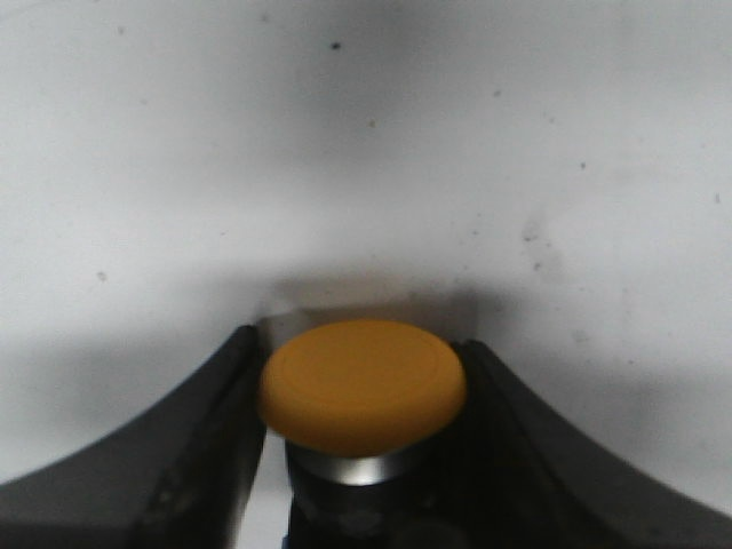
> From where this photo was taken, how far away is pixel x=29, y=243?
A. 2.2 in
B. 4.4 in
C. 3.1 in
B
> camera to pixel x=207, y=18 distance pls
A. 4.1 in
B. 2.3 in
A
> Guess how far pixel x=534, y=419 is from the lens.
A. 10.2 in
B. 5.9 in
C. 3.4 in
C
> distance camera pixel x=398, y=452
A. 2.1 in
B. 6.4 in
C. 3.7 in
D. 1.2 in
C
